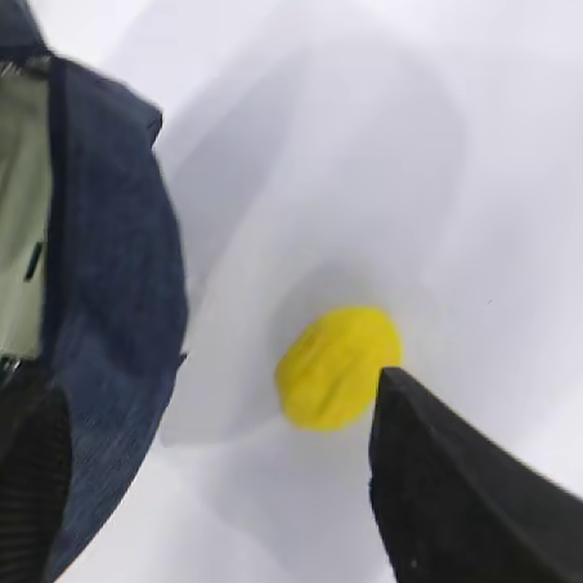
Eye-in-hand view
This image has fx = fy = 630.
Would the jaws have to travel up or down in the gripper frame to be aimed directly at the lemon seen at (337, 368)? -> down
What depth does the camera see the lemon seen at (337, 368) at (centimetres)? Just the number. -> 33.4
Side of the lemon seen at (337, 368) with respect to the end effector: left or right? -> right
